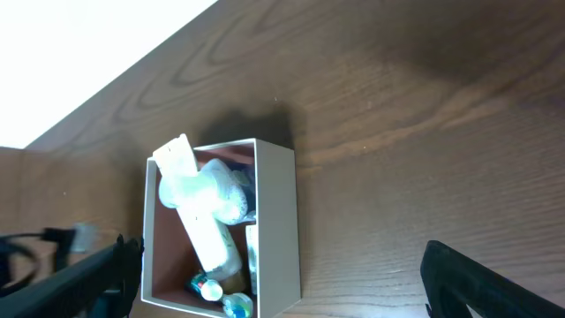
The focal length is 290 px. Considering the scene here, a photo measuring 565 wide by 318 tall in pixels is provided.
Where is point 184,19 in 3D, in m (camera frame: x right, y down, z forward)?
(-0.180, -0.259, 0.536)

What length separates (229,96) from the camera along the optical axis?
0.460 m

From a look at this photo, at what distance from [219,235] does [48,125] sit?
0.760 m

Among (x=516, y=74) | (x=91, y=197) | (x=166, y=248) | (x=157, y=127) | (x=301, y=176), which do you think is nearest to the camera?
(x=516, y=74)

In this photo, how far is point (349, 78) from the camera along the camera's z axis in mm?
359

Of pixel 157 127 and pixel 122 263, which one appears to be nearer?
pixel 122 263

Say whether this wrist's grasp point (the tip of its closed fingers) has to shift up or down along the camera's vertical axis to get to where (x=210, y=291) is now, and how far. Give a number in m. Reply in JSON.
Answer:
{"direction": "down", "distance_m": 0.115}

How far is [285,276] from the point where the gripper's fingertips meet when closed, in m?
0.251

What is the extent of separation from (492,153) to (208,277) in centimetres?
34.5

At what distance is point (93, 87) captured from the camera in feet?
2.238

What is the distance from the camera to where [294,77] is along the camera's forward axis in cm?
40.1

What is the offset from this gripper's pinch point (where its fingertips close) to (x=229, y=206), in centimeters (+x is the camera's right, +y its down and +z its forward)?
(-5.2, 1.5, 20.2)

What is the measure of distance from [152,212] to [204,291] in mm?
139

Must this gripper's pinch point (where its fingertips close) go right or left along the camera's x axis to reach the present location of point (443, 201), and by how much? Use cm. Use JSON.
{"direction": "right", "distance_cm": 16.6}

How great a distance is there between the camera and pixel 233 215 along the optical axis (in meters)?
0.300

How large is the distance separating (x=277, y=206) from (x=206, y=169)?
0.090 meters

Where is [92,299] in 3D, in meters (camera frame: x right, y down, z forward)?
(-0.048, 0.036, 0.073)

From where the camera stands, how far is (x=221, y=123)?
18.17 inches

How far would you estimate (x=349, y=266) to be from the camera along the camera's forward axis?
329 mm

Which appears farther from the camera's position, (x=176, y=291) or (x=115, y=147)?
(x=115, y=147)

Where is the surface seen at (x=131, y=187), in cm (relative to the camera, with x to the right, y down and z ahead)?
(-29.4, 5.9, 56.3)

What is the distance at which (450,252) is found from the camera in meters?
0.082

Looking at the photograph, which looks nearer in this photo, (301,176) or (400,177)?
(400,177)

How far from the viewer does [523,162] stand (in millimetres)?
260

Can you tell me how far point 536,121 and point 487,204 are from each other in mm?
86

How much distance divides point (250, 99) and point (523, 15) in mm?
327

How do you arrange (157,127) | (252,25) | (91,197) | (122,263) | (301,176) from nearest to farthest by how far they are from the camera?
(122,263)
(301,176)
(252,25)
(157,127)
(91,197)
